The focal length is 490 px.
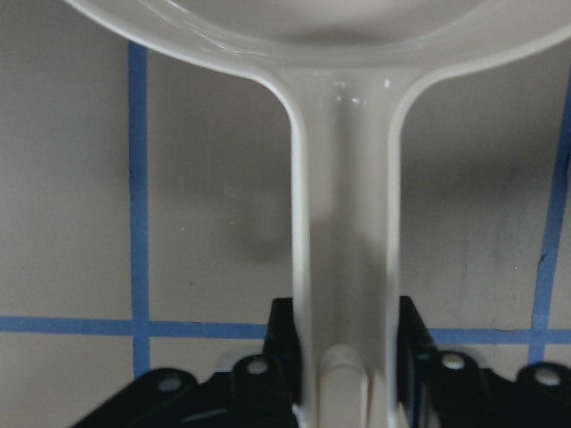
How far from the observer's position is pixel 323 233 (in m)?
0.150

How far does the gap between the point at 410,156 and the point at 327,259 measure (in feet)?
0.456

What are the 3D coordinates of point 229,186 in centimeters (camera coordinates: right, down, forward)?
(-3.1, -1.5, 27.2)

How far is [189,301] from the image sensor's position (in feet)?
0.940

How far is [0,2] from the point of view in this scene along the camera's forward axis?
253mm

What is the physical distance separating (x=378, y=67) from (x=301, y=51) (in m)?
0.056

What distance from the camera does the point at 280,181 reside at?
0.892ft

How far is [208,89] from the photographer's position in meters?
0.262

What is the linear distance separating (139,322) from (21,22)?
17.4cm

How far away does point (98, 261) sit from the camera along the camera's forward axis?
0.282 m

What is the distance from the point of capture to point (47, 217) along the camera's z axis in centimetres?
27.6

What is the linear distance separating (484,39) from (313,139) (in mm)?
75

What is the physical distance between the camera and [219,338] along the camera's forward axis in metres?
0.291

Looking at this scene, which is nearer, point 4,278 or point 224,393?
point 224,393

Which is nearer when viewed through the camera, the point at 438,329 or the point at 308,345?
the point at 308,345

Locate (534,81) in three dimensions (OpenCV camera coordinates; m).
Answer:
(0.137, -0.073, 0.260)

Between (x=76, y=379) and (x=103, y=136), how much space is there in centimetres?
14.6

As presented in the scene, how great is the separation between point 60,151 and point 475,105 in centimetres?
22.8

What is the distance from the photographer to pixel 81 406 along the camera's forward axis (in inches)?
11.84

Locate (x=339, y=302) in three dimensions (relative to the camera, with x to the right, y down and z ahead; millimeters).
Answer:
(17, 28, 152)

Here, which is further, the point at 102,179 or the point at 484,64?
the point at 102,179

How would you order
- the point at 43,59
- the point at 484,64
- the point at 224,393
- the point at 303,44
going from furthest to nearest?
the point at 43,59, the point at 303,44, the point at 484,64, the point at 224,393

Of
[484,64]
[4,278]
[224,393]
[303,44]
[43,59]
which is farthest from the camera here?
[4,278]
